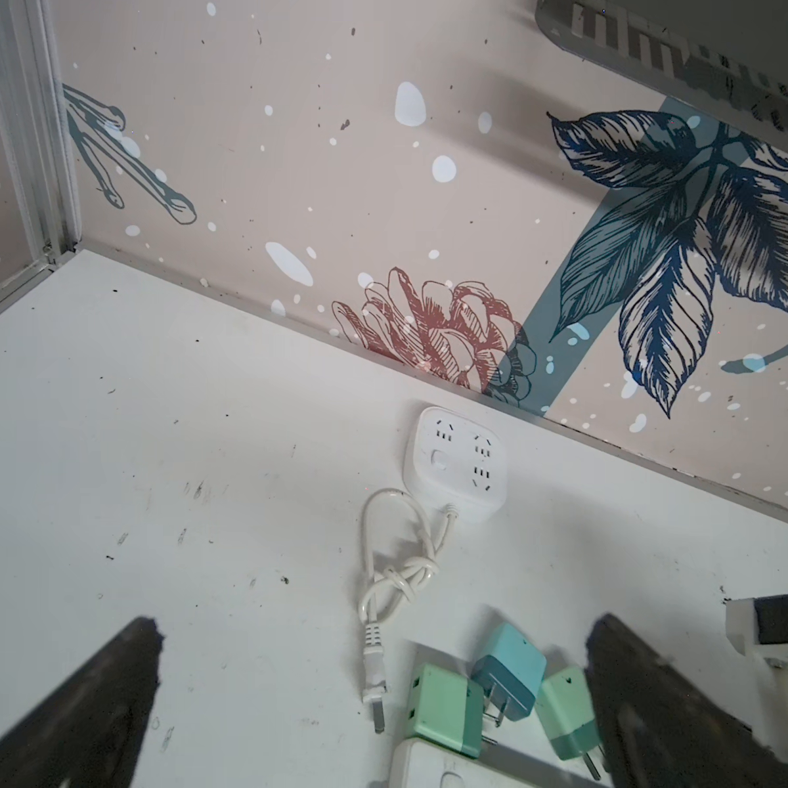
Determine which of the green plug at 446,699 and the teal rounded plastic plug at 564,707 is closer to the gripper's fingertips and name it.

The green plug.

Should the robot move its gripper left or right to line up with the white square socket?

Right.

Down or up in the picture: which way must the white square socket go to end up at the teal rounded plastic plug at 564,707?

Down.

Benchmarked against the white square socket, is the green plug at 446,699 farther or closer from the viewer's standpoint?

Closer.

